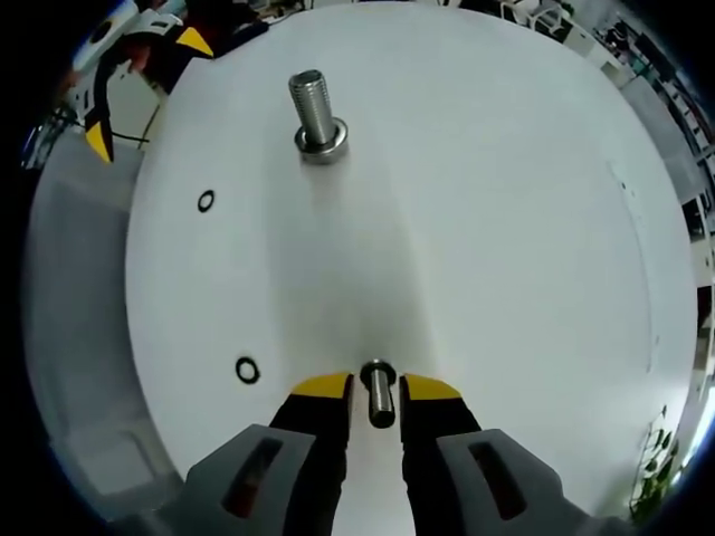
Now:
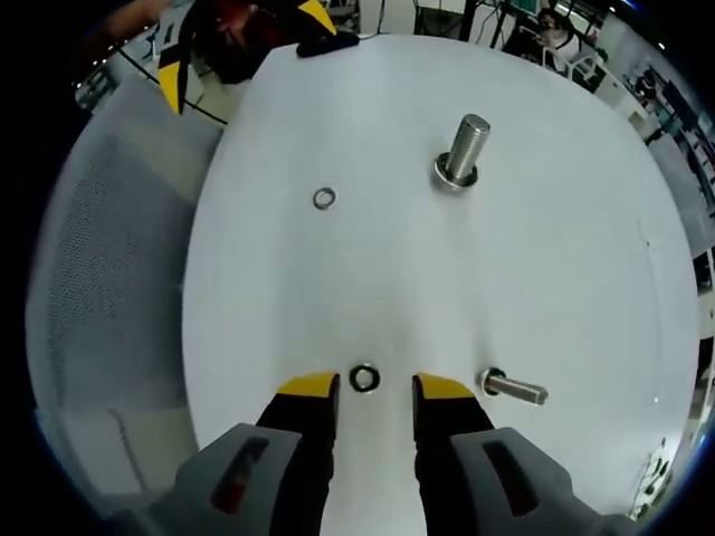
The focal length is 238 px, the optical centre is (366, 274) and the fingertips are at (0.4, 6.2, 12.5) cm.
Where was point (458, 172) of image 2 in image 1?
[322, 138]
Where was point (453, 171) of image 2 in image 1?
[315, 138]
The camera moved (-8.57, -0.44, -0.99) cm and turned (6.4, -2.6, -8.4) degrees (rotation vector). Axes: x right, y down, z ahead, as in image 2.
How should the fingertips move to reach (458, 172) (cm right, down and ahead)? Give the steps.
Same point in image 1: (322, 138)
Lens distortion: too large to triangulate
Depth by eye: about 14.8 cm
Right of the camera: about 6.5 cm
Down from the camera: about -7.2 cm
Offset = (right, down, depth) - fingertips = (6.5, -7.2, 14.8) - (0.4, 6.2, 12.5) = (6.1, -13.4, 2.3) cm
If I closed now, would that point be between the fingertips? no
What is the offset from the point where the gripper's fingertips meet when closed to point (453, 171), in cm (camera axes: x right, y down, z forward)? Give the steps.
Same point in image 1: (315, 138)
Lens distortion: too large to triangulate
Depth by eye: about 15.1 cm
Right of the camera: about 6.2 cm
Down from the camera: about -7.4 cm
Offset = (right, down, depth) - fingertips = (6.2, -7.4, 15.1) - (0.4, 6.2, 12.5) = (5.8, -13.6, 2.6) cm
If I closed now, would that point be between the fingertips? no
